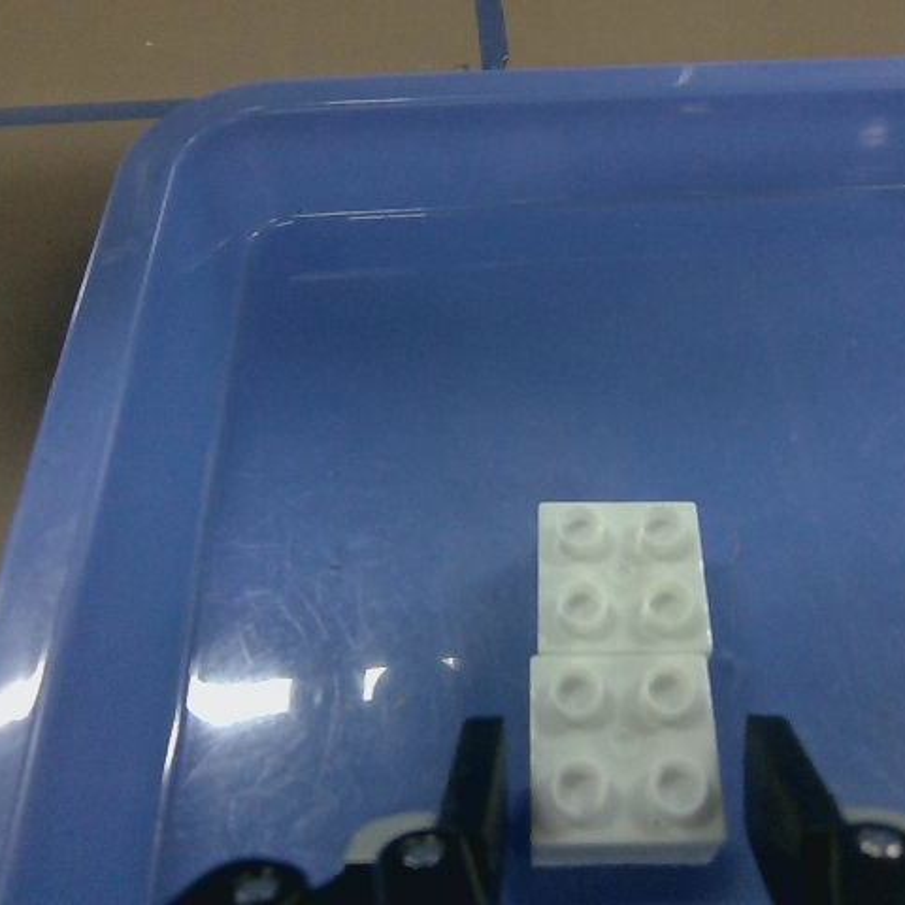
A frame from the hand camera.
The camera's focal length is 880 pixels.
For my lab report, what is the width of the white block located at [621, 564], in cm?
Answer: 3
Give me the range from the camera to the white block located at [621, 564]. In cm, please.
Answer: 17
